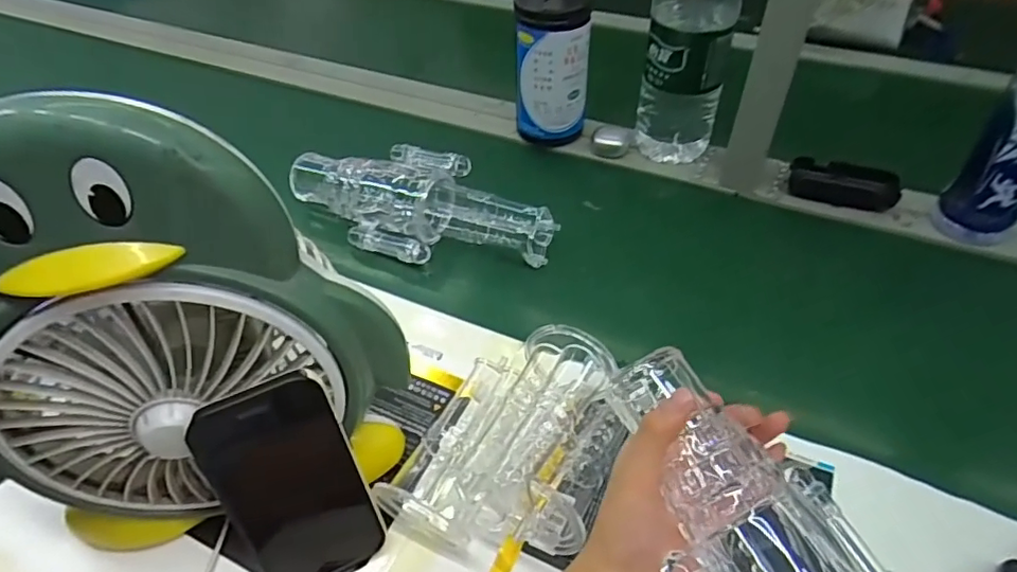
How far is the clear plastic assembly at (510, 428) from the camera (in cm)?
41.5
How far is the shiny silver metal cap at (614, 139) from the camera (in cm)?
73.2
